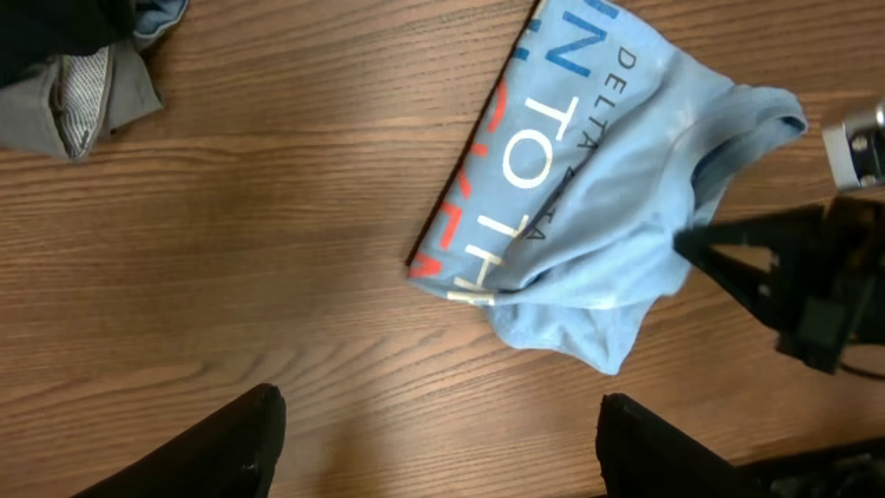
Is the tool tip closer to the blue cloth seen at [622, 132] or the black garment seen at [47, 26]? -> the black garment
